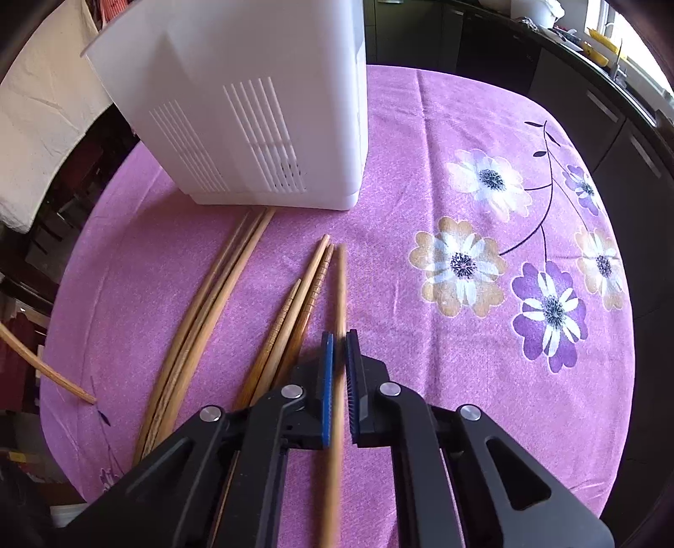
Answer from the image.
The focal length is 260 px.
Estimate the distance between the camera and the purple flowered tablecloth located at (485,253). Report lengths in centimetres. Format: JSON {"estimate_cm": 14}
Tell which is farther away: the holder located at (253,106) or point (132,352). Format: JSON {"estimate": "point (132,352)"}
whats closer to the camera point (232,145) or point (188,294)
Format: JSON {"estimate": "point (232,145)"}
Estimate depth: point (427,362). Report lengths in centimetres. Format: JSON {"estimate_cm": 12}
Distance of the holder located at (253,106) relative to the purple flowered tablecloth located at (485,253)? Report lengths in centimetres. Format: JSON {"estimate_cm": 15}
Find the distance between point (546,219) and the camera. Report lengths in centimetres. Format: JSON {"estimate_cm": 14}
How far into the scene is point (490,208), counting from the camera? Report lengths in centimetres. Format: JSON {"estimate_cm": 15}
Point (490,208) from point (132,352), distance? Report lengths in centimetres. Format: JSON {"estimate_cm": 27}
